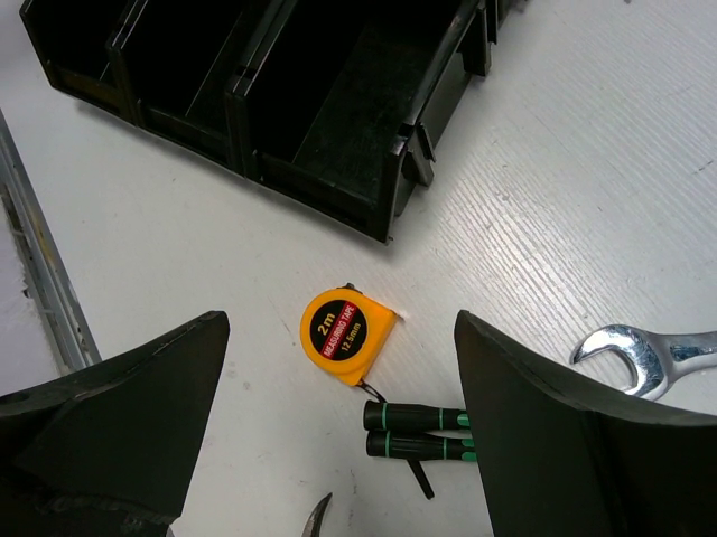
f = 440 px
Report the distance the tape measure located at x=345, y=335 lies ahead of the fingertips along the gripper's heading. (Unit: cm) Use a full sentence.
Along where the gripper points, the separation between its tips and the tape measure located at x=345, y=335 is 6.9 cm.

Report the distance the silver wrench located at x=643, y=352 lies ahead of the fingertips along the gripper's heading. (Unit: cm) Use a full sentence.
Along where the gripper points, the separation between its tips and the silver wrench located at x=643, y=352 is 4.2 cm.

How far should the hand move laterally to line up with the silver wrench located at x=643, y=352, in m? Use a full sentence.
In the left-right direction, the silver wrench located at x=643, y=352 is displaced from the claw by 0.169 m right.

